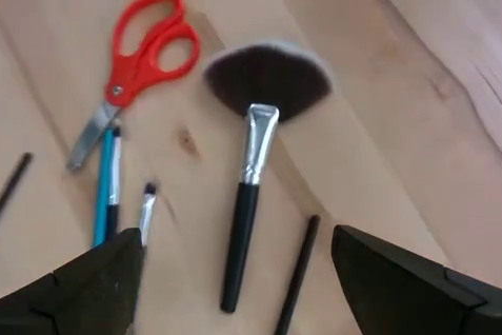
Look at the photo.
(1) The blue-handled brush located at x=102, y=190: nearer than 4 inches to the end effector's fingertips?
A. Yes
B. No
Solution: B
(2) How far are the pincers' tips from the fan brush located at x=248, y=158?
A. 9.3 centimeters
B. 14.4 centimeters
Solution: A
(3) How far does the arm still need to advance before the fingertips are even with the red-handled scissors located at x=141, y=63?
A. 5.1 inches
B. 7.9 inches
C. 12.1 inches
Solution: A
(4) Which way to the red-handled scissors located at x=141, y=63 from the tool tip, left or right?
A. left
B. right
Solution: A
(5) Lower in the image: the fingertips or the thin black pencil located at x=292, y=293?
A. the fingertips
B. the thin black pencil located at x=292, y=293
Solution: B
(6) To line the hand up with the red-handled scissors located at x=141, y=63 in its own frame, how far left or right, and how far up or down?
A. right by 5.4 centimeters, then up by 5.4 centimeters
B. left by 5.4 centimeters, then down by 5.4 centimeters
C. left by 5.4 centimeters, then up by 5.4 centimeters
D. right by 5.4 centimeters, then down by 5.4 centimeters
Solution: C
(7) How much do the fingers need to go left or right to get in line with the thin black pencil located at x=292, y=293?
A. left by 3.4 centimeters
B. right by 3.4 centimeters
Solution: B
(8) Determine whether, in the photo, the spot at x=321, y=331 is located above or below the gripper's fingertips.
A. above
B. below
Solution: B
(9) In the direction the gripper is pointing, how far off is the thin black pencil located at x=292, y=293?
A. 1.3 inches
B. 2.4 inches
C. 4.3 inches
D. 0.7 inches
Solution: B
